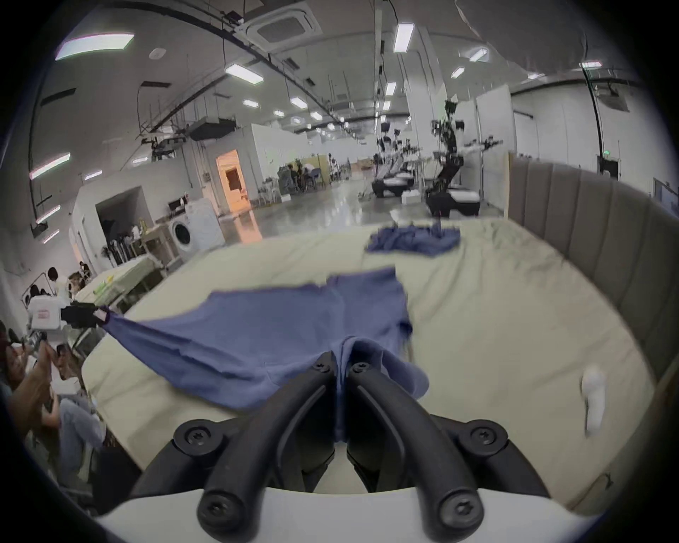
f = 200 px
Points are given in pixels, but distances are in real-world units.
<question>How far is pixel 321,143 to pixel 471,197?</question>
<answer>about 666.0cm</answer>
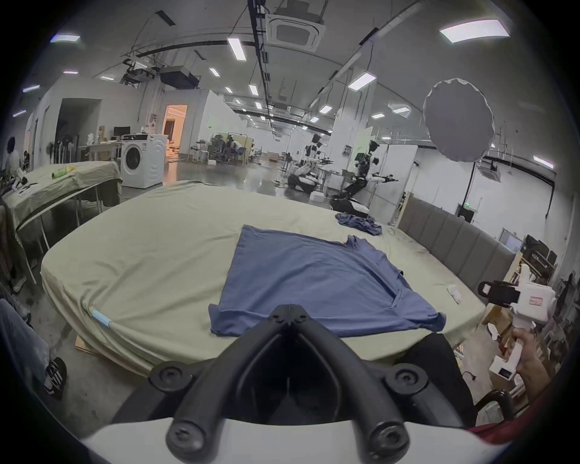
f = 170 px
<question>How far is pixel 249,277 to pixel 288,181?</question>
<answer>about 419.3cm</answer>
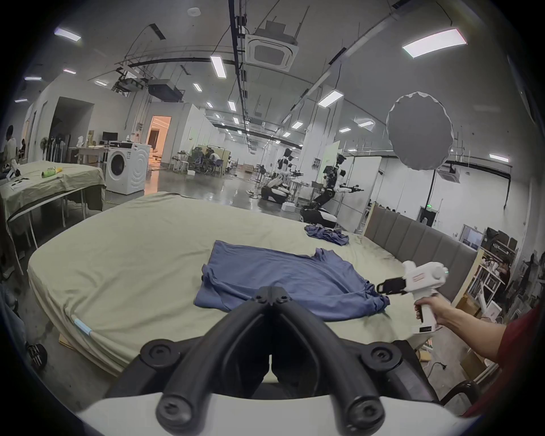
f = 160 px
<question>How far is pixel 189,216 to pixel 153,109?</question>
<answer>about 815.5cm</answer>
